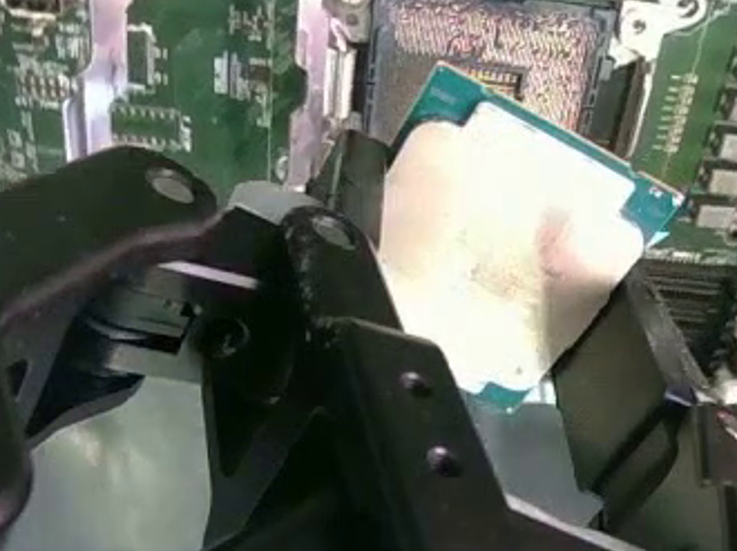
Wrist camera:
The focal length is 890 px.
When the spot at [423, 23] and the spot at [666, 204] are compared by camera distance, the farther is the spot at [423, 23].
When the spot at [108, 288] and the spot at [414, 217] are compared by camera distance, the farther is the spot at [414, 217].
When the spot at [157, 335] and the spot at [528, 123] are compared by camera distance, the farther is the spot at [528, 123].
The distance between the lens and the spot at [682, 407] is 12.0 cm.
Taking depth into account, the spot at [108, 288] and the spot at [423, 23] are 14.0 cm apart.
The distance of the spot at [682, 407] from the spot at [157, 335] is about 7.1 cm.
